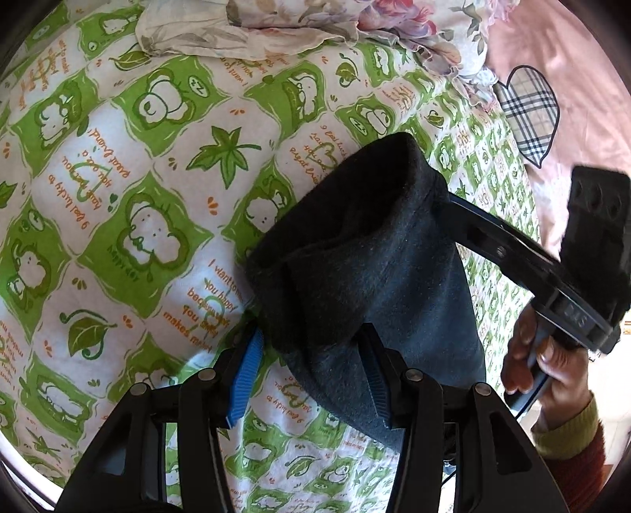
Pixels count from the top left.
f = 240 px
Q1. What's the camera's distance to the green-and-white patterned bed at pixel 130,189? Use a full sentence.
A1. The camera's distance to the green-and-white patterned bed at pixel 130,189 comes out to 7 centimeters.

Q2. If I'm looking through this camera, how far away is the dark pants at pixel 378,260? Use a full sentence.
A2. The estimated depth of the dark pants at pixel 378,260 from the camera is 10 centimeters.

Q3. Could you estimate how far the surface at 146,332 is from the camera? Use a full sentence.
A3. From the viewpoint of this photo, the surface at 146,332 is 8 centimeters away.

